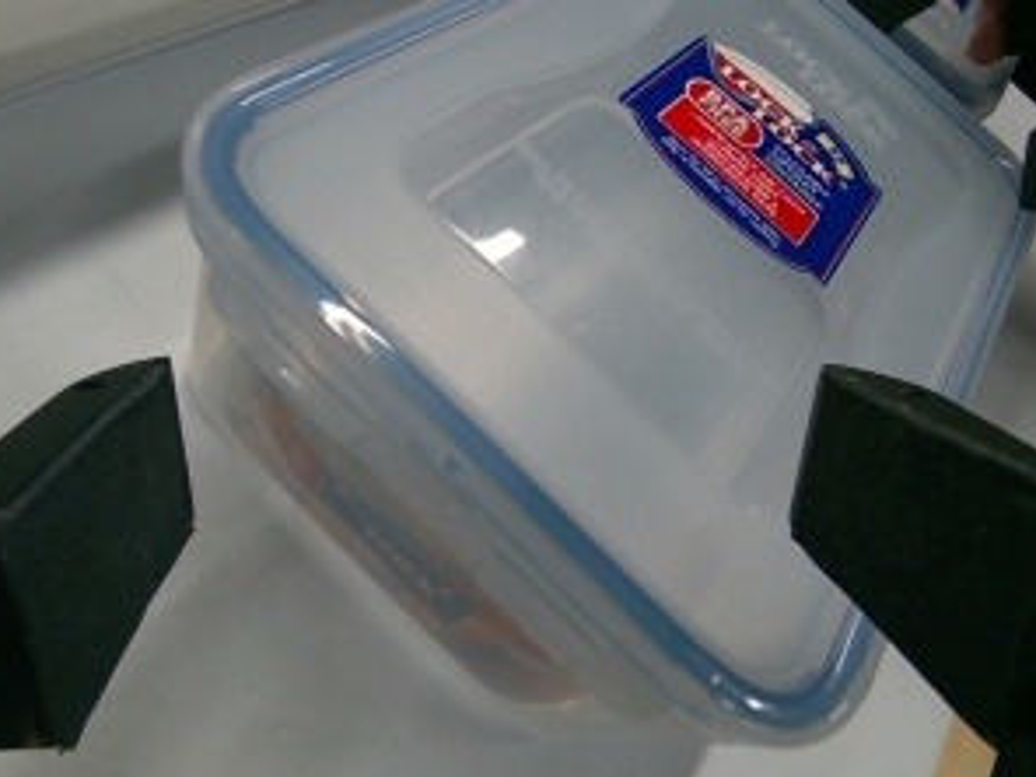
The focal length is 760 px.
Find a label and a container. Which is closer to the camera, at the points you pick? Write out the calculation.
Label: pixel (799, 166), depth ≈ 16.7 cm
Container: pixel (932, 36), depth ≈ 23.7 cm
Depths: 16.7 < 23.7
Closer to the camera: label
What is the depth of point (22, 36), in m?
0.166
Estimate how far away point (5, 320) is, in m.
0.152
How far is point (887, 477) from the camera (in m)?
0.082
